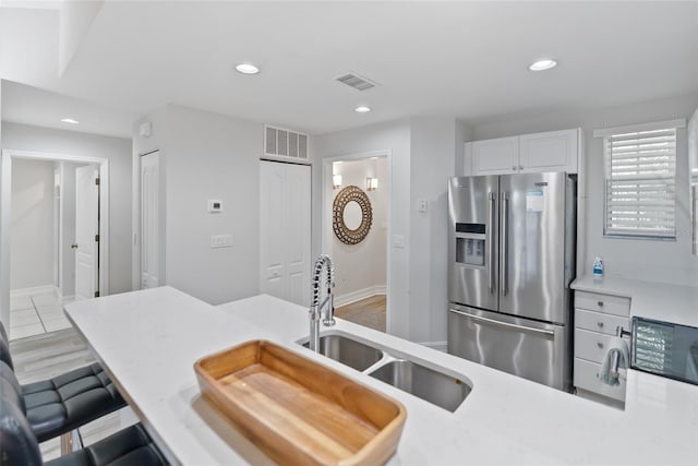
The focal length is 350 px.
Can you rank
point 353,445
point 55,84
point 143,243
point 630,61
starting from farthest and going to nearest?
1. point 143,243
2. point 55,84
3. point 630,61
4. point 353,445

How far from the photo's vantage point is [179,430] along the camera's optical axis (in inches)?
32.1

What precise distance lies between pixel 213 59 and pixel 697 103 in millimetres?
3445

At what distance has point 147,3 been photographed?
1.55 metres

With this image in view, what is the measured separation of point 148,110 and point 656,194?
4.37 metres

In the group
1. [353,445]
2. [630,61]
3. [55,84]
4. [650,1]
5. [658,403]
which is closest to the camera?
[353,445]

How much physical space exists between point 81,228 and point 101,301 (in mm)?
3653

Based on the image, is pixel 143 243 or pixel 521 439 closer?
pixel 521 439

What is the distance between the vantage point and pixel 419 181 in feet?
11.1

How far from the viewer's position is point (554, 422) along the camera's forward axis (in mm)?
958

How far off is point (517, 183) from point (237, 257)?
8.67 ft

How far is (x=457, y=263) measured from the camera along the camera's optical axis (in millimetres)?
3145

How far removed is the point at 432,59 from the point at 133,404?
7.13ft

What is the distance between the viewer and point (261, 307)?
2.06m

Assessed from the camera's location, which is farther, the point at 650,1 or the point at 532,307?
the point at 532,307

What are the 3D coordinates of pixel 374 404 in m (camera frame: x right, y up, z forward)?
(0.06, -0.40, 0.82)

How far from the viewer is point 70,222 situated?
17.3 feet

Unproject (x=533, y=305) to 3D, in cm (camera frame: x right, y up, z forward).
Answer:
(146, -57, 276)

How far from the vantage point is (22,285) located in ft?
18.3

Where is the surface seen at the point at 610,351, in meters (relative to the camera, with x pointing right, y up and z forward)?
(0.87, -0.40, 1.16)

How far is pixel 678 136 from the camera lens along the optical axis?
268 cm

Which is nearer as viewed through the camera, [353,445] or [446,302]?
[353,445]

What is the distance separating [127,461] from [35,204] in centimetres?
646
